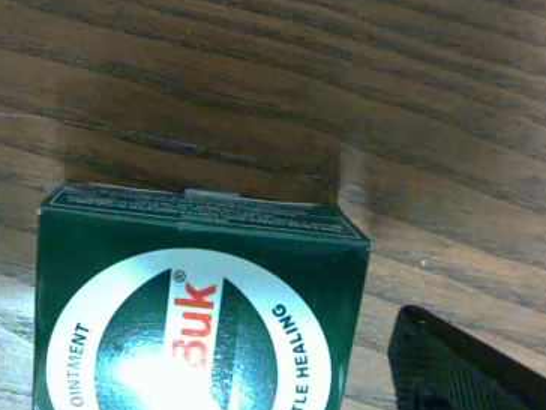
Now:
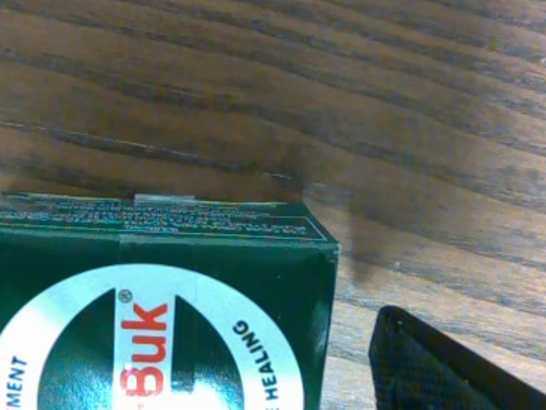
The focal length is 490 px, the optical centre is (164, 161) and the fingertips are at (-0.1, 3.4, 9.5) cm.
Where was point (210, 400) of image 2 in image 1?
[248, 373]
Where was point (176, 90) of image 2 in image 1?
[226, 97]
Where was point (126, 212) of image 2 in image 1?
[181, 203]
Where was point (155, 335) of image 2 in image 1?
[203, 312]
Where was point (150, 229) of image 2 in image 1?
[204, 219]
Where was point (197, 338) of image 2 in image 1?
[240, 317]
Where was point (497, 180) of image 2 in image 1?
[520, 189]
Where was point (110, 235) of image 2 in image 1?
[169, 222]
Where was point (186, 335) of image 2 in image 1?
[231, 314]
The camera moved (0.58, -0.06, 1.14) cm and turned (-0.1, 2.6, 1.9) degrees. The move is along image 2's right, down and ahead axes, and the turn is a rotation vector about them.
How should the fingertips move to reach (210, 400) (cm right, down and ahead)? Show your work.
In image 1: (248, 373)
Lens distortion: small
Corrected for the turn = (248, 373) rotated by (0.1, -2.6, -1.9) degrees = (232, 368)
Parallax in y = 368 - 400 = -32 px
Pixels from centre = 368 - 161 = 207 px
Depth = (focal length · move down - pixels from centre · move ahead) / parallax = (490 · (-0.06) - 207 · 1.14) / (-32) = (-29.4 - 235.98) / (-32) = -265.38 / (-32) = 8.3 cm
Right of the camera = (x - centre x) · depth / focal length = (210 - 164) · 8.3 / 490 = 0.8 cm
Down from the camera = (y - centre y) · depth / focal length = (400 - 161) · 8.3 / 490 = 4.0 cm
From the fingertips = (right, down, depth) - fingertips = (0.8, 4.0, 8.3) - (-0.1, 3.4, 9.5) = (0.9, 0.6, -1.2) cm
Between the fingers? yes
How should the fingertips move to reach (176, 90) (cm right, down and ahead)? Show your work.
In image 1: (226, 97)
Lens distortion: small
Corrected for the turn = (226, 97) rotated by (0.1, -2.6, -1.9) degrees = (201, 95)
Parallax in x = 201 - 176 = 25 px
Pixels from centre = 201 - 164 = 37 px
Depth = (focal length · move right - pixels from centre · move ahead) / parallax = (490 · 0.58 - 37 · 1.14) / 25 = (284.2 - 42.18) / 25 = 242.02 / 25 = 9.7 cm
Right of the camera = (x - centre x) · depth / focal length = (176 - 164) · 9.7 / 490 = 0.2 cm
Down from the camera = (y - centre y) · depth / focal length = (90 - 161) · 9.7 / 490 = -1.4 cm
From the fingertips = (right, down, depth) - fingertips = (0.2, -1.4, 9.7) - (-0.1, 3.4, 9.5) = (0.3, -4.8, 0.2) cm
Between the fingers? no
